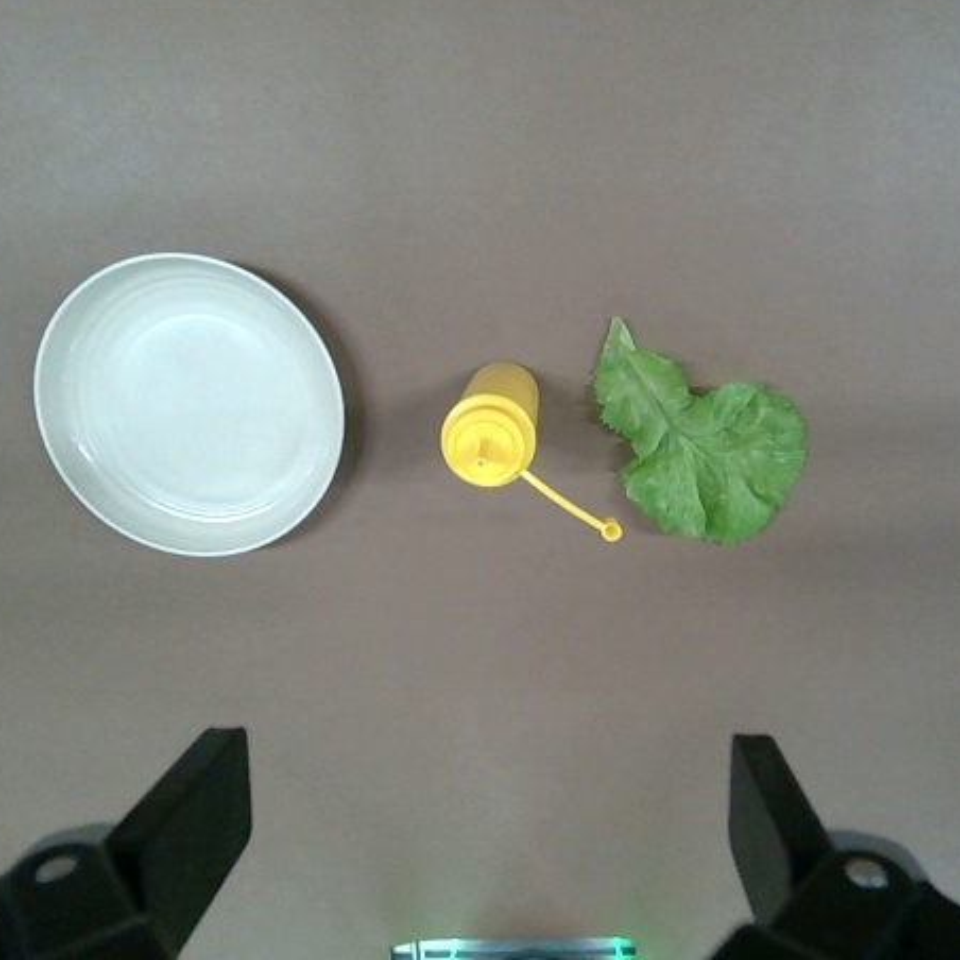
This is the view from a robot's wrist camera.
- If you sort the lettuce and the bottle at x=491, y=427 by negative x ascending, which is at index 0, the lettuce or the bottle at x=491, y=427?
- the lettuce
- Seen by the camera, which item is not farther right, the lettuce or the bottle at x=491, y=427?
- the bottle
